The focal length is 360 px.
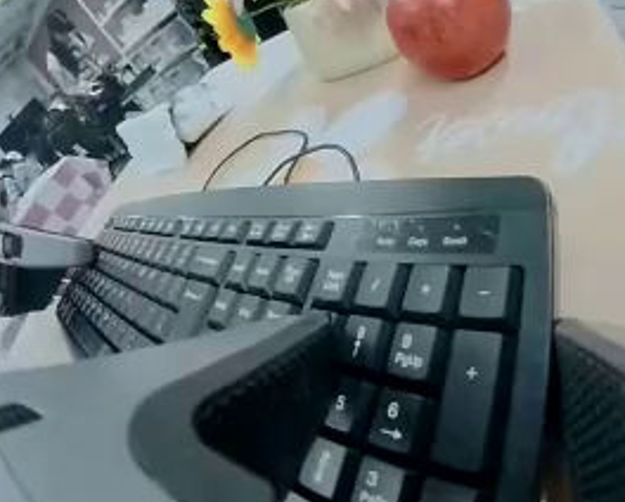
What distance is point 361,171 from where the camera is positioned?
0.675 feet

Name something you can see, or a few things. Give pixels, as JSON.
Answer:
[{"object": "keyboard", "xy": [377, 261]}]

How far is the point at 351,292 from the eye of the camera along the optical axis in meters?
0.137

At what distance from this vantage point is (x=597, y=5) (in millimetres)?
148

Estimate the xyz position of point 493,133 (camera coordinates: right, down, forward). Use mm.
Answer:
(88, -56, 155)

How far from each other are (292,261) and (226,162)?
204 mm

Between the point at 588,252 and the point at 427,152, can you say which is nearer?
the point at 588,252

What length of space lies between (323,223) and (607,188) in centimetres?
12.3

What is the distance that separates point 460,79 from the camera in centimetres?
19.3

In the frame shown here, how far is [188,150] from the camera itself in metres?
0.452

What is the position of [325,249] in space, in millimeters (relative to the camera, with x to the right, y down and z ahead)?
(5, 0, 157)

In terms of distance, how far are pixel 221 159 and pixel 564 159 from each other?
0.305 meters

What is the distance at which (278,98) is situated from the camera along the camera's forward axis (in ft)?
1.184

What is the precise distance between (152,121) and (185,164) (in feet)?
0.228

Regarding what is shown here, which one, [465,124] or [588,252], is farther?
[465,124]

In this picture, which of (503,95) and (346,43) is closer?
(503,95)

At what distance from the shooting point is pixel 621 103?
0.110m

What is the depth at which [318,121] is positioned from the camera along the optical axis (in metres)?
0.272
